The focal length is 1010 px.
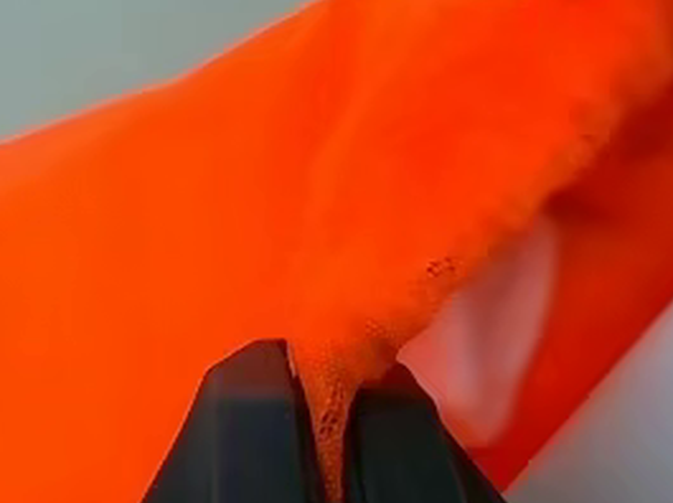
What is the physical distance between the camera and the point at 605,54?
0.341 feet

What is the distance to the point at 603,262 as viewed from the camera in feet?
0.45

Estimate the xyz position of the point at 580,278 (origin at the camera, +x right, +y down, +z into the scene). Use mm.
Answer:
(31, 4, 135)

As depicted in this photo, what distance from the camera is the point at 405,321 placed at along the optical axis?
0.09m

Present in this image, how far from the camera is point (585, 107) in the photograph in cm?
10.0

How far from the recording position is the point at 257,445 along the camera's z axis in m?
0.07

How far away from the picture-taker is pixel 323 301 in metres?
0.09

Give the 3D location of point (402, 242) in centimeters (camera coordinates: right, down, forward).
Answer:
(0.5, -0.1, 9.0)

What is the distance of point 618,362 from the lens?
13.1 cm

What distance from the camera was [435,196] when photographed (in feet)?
0.31

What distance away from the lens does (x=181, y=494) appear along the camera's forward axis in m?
0.07
